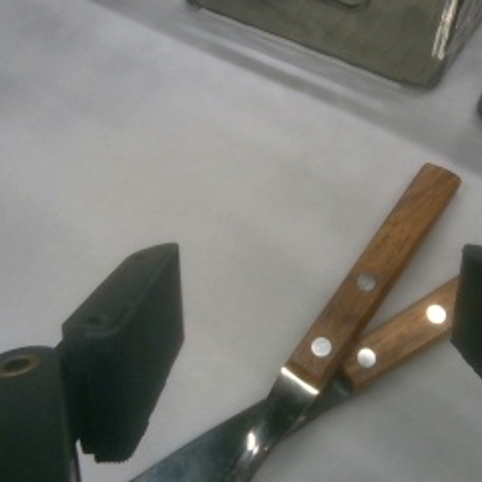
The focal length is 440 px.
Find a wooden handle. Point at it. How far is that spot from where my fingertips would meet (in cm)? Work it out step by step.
Where the fingertips would meet: at (313, 266), depth ≈ 11.2 cm
Wooden handle: at (336, 328), depth ≈ 13.5 cm
Ahead = object depth - fingertip depth = 13.5 - 11.2 = 2.3 cm
Right of the fingertips ≈ 0.9 cm
Down from the fingertips ≈ 2.1 cm
Total distance = sqrt(ahead^2 + right^2 + down^2) = sqrt(2.3^2 + 0.9^2 + 2.1^2) = 3.2 cm
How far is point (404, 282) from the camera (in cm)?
15.9
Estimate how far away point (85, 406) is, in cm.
6.7
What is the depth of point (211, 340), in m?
0.157
